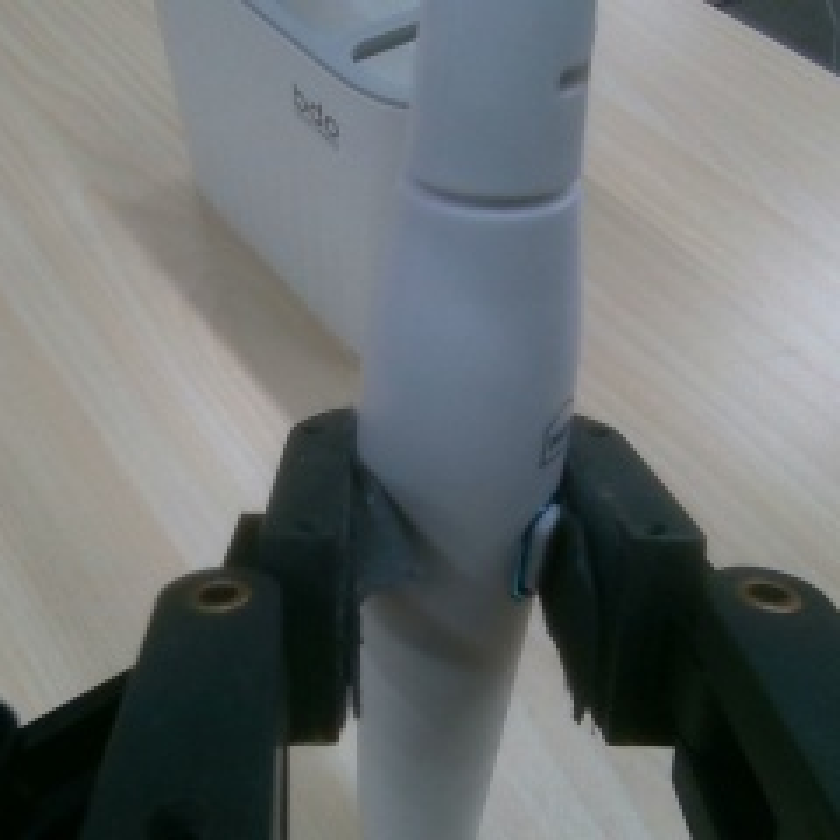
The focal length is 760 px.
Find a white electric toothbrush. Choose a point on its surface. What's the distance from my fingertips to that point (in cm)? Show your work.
Where the fingertips would meet: pixel (436, 464), depth ≈ 11.2 cm
White electric toothbrush: pixel (474, 330), depth ≈ 7.7 cm
Forward = object depth - fingertip depth = 7.7 - 11.2 = -3.5 cm
Right of the fingertips ≈ 0.1 cm
Down from the fingertips ≈ -1.5 cm
Distance = √(forward² + right² + down²) = √((-3.5)² + 0.1² + (-1.5)²) = 3.8 cm
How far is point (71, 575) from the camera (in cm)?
23.1
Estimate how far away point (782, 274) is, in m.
0.32
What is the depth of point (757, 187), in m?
0.34
